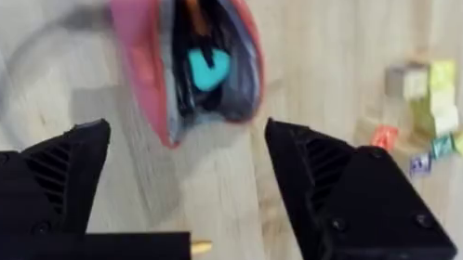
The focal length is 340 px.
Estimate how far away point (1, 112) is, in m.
0.332
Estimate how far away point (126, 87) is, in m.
0.347
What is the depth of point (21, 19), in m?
0.311
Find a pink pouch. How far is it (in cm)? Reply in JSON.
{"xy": [151, 16], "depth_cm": 25.0}
